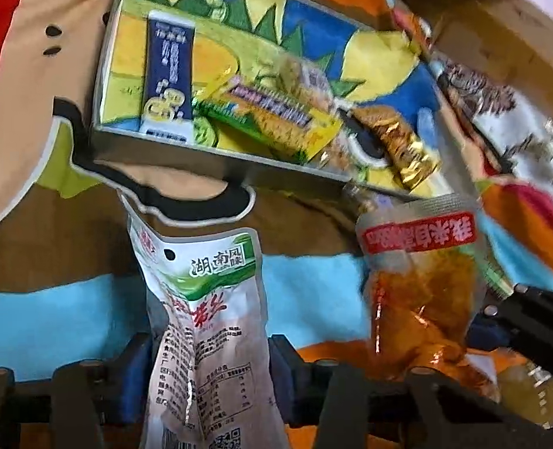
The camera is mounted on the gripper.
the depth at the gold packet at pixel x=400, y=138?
420 millimetres
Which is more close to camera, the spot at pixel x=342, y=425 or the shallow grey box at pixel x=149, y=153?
the spot at pixel x=342, y=425
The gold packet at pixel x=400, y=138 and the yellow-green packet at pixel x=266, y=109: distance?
166 millimetres
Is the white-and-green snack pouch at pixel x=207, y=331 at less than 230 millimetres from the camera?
yes
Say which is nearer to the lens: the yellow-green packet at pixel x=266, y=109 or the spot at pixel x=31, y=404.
the spot at pixel x=31, y=404
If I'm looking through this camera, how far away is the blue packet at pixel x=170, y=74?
322 millimetres
